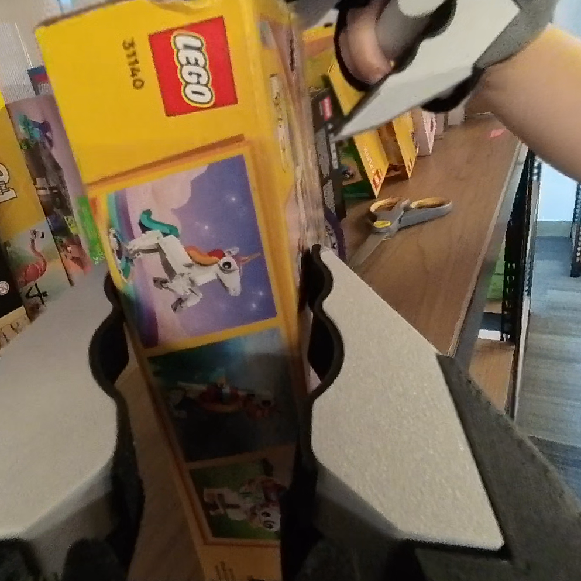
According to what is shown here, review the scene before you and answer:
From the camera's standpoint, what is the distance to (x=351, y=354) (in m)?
0.095

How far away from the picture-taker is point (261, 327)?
4.28 inches

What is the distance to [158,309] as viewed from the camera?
10.6 centimetres

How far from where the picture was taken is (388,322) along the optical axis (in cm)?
10.6

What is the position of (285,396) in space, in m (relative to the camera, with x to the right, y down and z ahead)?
(-0.002, 0.026, 0.116)

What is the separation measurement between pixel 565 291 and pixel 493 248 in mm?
2577

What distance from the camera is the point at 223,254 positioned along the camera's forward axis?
10.2cm

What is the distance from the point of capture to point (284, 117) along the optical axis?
0.108m

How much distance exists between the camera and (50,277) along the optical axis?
417 millimetres

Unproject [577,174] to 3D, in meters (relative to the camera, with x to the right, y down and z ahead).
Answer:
(0.214, -0.088, 0.401)

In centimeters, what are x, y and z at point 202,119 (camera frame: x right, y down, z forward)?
(-1.8, -3.3, 9.0)

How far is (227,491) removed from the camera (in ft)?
0.416

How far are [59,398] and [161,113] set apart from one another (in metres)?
0.057

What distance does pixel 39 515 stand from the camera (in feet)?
0.195
